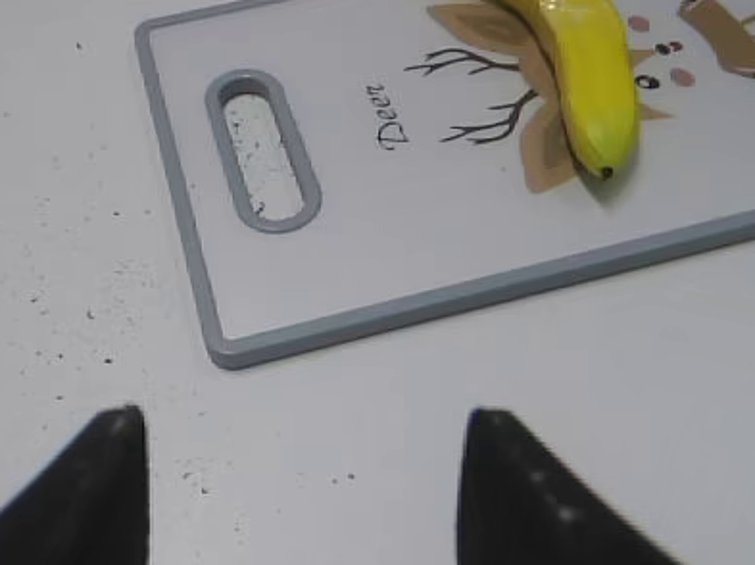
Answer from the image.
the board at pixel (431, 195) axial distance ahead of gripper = 11.6 inches
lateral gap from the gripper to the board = right by 2.4 inches
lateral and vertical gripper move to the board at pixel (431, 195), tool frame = right by 2.4 inches, down by 2.3 inches
